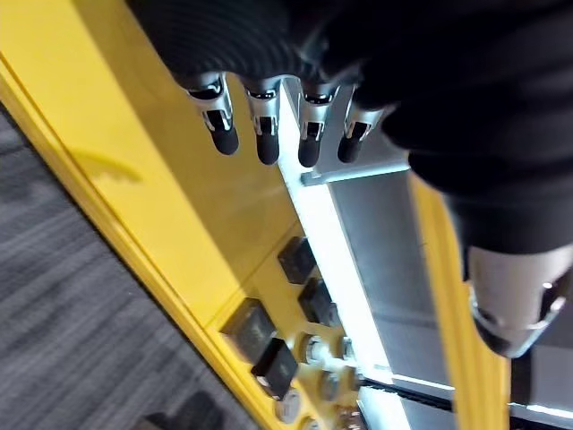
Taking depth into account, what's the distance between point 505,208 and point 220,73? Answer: 9.2 cm.
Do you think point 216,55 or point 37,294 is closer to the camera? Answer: Point 216,55.
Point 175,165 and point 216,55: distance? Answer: 51.0 cm.
